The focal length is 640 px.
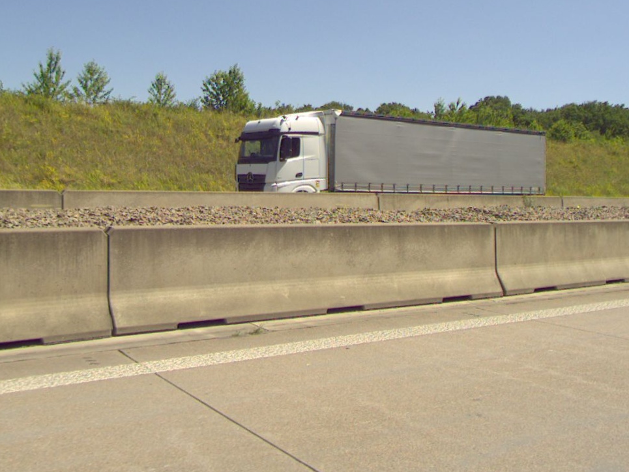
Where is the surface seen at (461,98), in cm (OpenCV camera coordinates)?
(1290, -1187, 5951)

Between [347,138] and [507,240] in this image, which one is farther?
[347,138]

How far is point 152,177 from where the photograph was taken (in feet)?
104

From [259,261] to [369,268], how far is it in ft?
5.59

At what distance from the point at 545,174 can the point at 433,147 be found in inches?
324

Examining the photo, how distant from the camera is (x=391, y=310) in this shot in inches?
322

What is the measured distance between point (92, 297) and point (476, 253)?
19.0ft

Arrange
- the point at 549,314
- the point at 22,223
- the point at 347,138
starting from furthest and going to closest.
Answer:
the point at 347,138, the point at 549,314, the point at 22,223

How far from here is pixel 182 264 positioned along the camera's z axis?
266 inches

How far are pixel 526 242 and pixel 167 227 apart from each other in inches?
244

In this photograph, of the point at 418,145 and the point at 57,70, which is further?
the point at 57,70

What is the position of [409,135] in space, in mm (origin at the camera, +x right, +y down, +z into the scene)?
(3779, -3942, 26891)

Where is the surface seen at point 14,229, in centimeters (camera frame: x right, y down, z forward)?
(-276, -4, 557)

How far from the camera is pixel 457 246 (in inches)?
376

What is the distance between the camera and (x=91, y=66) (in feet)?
123

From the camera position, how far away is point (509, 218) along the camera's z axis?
1036 centimetres

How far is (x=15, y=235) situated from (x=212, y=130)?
3386 cm

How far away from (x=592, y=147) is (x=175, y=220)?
70.5m

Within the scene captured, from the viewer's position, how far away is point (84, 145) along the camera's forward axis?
31641 millimetres

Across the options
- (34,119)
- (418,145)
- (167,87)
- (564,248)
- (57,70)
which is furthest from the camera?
(167,87)

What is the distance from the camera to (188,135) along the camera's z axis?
1442 inches

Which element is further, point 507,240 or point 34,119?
point 34,119

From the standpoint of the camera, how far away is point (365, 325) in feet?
23.8
